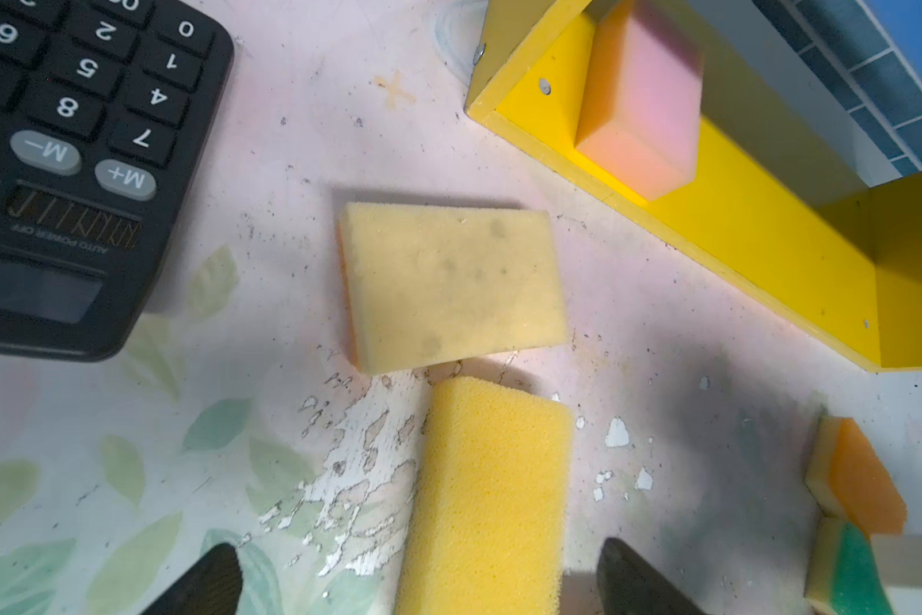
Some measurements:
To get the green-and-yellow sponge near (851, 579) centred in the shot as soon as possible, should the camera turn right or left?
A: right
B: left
A
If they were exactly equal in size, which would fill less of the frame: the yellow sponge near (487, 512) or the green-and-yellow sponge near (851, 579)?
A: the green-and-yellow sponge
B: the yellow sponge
A
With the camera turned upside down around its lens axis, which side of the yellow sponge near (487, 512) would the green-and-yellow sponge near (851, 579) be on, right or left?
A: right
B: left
B
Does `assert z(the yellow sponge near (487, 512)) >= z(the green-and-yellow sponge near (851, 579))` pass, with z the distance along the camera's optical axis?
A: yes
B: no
B
